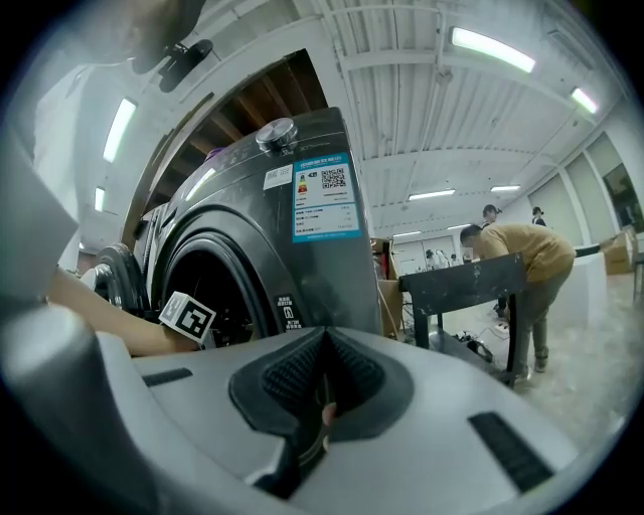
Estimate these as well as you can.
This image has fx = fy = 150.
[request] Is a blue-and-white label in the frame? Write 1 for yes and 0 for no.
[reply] 1
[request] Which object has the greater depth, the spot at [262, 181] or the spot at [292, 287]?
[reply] the spot at [262, 181]
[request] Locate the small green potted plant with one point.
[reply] not in frame
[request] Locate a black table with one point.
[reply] [462, 286]
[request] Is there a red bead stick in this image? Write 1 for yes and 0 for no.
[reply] 0
